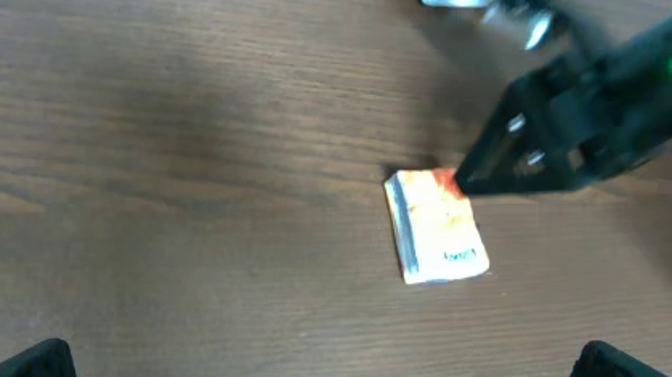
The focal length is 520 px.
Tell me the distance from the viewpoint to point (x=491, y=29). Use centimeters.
~47.3 cm
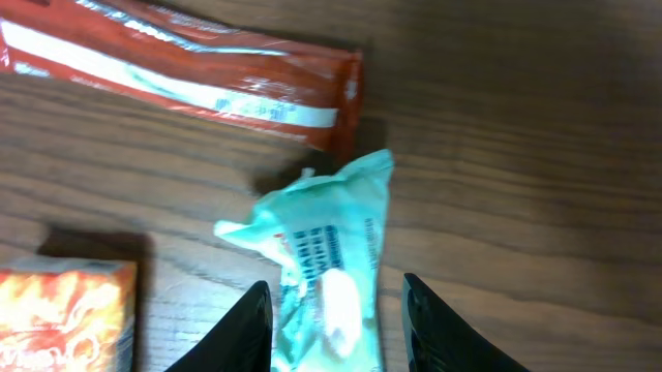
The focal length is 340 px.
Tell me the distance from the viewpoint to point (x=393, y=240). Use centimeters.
~17.3 cm
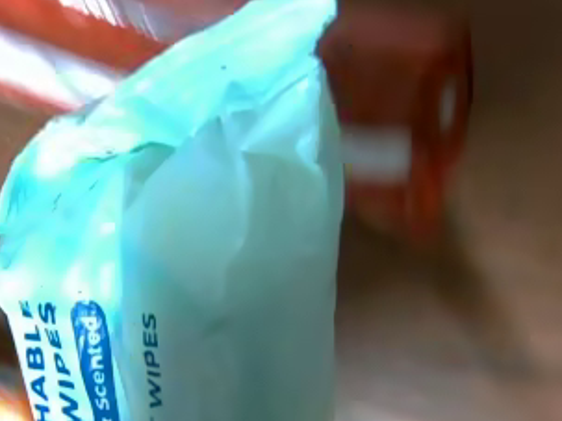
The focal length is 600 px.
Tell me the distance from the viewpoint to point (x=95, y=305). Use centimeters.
~8.7 cm
